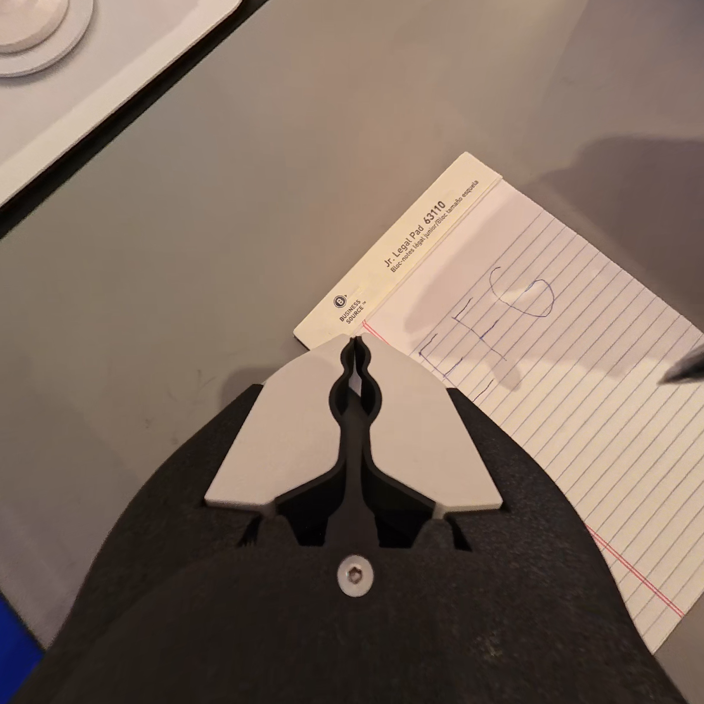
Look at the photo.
Prompt: If I'm looking through this camera, how far away is the spot at column 191, row 415 (inches)?
Response: ~5.9 inches.

Prompt: Check which of the spot at column 180, row 258 and the spot at column 192, row 497 is farther from the camera.
Response: The spot at column 180, row 258.

Prompt: I'm wondering how far the spot at column 192, row 497 is from the spot at column 203, row 218. In inches, please.
Response: ~5.8 inches.

Prompt: How far is the spot at column 203, row 218 from where the picture was taken (inches)?
Response: ~6.5 inches.

